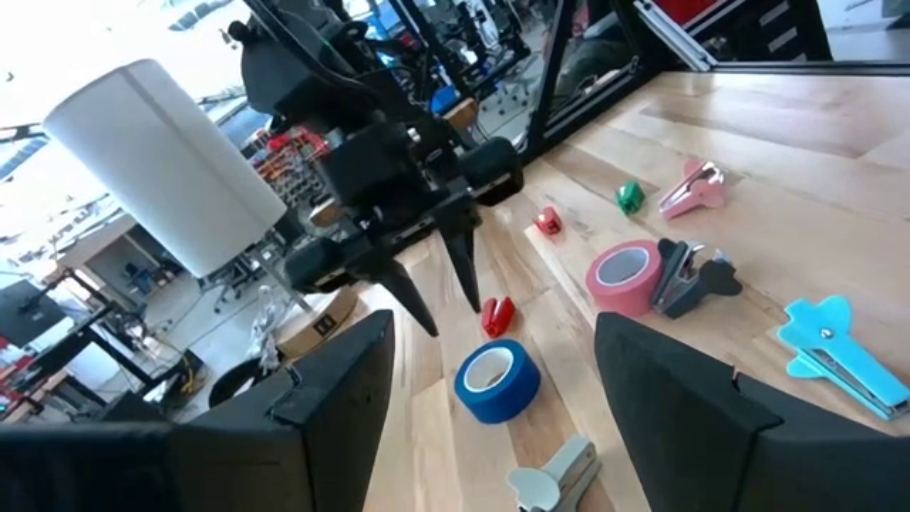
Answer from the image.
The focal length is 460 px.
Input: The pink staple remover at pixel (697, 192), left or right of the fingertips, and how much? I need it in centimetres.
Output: Should be 18.7 cm right.
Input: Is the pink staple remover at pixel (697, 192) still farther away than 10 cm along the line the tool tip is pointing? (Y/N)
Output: Y
